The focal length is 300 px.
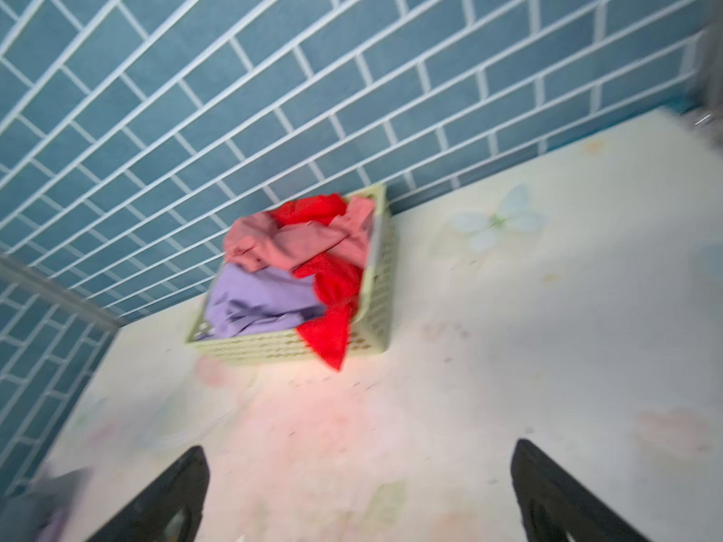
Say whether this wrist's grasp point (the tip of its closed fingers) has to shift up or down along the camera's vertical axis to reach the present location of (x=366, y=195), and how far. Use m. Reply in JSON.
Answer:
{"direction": "up", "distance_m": 0.153}

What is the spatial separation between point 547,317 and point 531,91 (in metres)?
0.28

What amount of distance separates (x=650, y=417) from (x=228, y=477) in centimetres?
42.3

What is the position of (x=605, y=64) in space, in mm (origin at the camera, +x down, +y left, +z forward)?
(-232, -292, 380)

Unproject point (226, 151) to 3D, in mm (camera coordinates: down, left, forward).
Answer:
(-172, 210, 470)

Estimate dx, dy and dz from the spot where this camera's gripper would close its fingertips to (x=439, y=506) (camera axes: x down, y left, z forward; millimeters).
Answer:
(132, -69, 160)

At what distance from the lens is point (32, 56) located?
381 mm

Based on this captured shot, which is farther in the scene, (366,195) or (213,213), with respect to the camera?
(213,213)

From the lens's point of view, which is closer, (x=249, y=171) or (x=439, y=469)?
(x=439, y=469)

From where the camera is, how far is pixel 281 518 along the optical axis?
30.5cm

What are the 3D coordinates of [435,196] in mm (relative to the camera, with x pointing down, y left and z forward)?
(-116, -124, 518)

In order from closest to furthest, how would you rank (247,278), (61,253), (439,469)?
(439,469) → (247,278) → (61,253)

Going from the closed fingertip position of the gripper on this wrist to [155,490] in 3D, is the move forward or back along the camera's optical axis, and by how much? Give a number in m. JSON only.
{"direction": "back", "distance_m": 0.022}

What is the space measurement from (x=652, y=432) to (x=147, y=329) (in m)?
0.87

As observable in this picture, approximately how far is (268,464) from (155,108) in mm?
470

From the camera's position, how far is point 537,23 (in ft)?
1.15

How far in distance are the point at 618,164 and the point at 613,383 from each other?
25.4 centimetres

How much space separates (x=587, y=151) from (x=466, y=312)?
0.26 meters

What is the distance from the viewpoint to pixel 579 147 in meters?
0.41

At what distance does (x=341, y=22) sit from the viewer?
1.159 feet

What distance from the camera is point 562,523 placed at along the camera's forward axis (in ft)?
0.23

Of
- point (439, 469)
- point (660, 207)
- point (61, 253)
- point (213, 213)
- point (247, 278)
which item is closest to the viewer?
point (439, 469)

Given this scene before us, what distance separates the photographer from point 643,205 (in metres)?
0.33

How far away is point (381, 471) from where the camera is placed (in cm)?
28.9

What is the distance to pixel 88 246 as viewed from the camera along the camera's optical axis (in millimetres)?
625

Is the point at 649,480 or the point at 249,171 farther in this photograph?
the point at 249,171

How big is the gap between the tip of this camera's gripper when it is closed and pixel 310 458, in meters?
0.28
